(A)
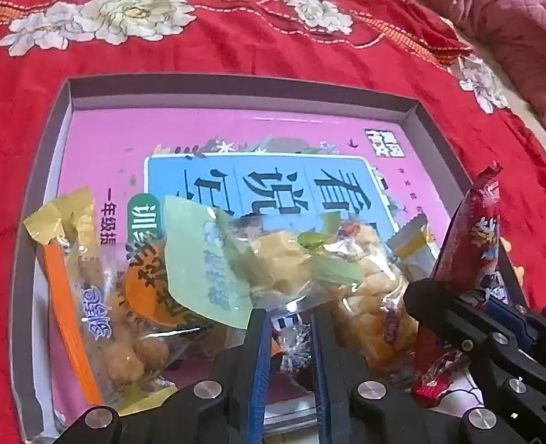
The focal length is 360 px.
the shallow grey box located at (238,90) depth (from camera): 25.6 cm.
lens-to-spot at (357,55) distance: 36.4 cm.
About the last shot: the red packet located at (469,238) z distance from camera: 12.1 cm.
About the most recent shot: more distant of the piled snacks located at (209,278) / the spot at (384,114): The spot at (384,114).
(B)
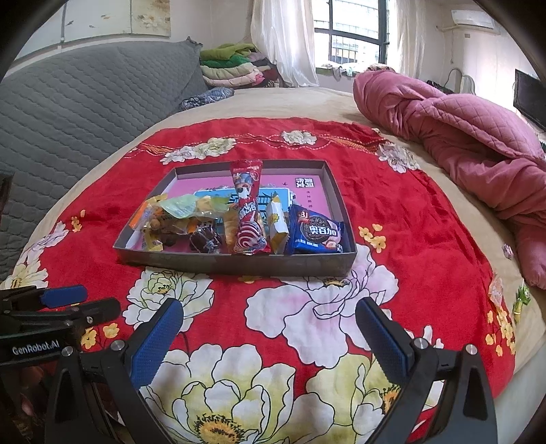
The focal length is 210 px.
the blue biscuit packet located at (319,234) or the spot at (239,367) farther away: The blue biscuit packet located at (319,234).
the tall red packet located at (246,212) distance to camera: 20.4 cm.
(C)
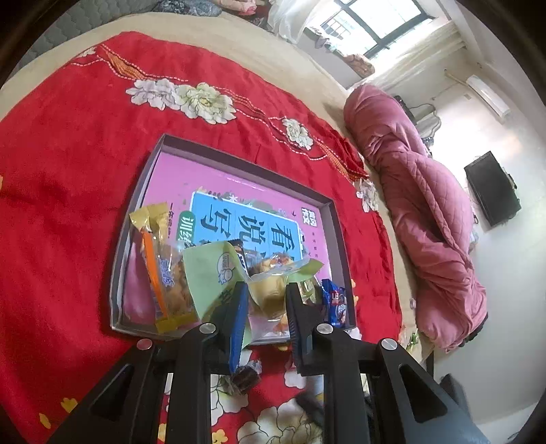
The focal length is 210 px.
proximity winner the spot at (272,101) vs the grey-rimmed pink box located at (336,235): The grey-rimmed pink box located at (336,235).
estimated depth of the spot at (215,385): 16.6 cm.
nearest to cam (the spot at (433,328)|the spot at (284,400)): The spot at (284,400).
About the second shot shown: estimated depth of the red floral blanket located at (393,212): 29.0 cm.
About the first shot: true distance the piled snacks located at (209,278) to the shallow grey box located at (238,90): 16.5 cm.
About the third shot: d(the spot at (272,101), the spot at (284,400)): 58.4 cm.
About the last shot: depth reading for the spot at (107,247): 15.9 cm.
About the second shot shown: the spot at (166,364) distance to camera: 14.6 cm.
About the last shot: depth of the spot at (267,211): 30.2 cm.
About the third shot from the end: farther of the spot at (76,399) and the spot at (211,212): The spot at (211,212).
